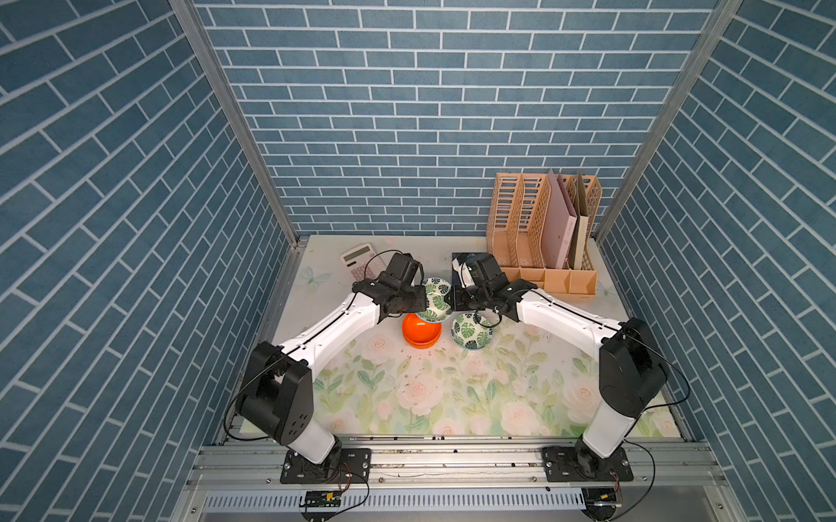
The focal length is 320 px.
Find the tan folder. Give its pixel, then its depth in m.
(581, 242), 0.948 m
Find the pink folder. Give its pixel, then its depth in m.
(560, 217), 0.899 m
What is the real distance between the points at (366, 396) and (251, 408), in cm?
43.7
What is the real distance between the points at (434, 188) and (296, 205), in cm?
50.3
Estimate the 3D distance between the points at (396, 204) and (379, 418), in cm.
69.8
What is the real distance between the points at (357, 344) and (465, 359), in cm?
32.1
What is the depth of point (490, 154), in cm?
100.2
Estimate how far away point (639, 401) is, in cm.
47.1
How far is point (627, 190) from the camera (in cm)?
107.2
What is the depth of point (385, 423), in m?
0.82
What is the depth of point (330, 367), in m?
0.91
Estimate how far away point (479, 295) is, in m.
0.74
